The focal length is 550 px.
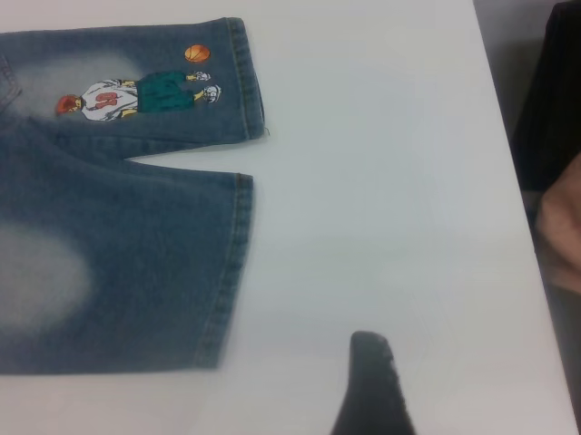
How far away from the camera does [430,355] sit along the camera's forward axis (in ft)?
1.369

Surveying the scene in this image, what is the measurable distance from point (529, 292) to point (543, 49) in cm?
63.3

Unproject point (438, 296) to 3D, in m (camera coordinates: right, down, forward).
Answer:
(0.122, 0.060, 0.444)

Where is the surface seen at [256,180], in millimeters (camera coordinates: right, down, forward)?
(-27, -39, 518)

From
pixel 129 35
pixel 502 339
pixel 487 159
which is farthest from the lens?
pixel 129 35

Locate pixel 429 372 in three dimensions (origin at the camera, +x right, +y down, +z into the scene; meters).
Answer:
(0.106, 0.112, 0.410)

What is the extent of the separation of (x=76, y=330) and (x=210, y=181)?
17.4cm

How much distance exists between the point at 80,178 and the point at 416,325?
1.078 feet

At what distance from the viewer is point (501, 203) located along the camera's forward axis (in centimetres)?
49.4

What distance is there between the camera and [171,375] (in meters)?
0.415

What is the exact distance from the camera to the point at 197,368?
417 mm

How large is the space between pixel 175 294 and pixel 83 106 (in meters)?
0.250

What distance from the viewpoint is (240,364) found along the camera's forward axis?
418 mm

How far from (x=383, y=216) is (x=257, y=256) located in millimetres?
118

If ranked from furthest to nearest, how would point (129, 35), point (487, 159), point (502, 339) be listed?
1. point (129, 35)
2. point (487, 159)
3. point (502, 339)

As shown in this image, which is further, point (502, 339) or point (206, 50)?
point (206, 50)

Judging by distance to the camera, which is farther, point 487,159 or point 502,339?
point 487,159

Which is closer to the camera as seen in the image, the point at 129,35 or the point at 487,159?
the point at 487,159

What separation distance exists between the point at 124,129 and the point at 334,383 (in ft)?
1.072

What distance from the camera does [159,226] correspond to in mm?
491

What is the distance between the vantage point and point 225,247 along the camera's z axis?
47.6cm

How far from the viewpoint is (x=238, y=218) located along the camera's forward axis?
49.3 centimetres

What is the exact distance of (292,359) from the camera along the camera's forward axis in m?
0.419
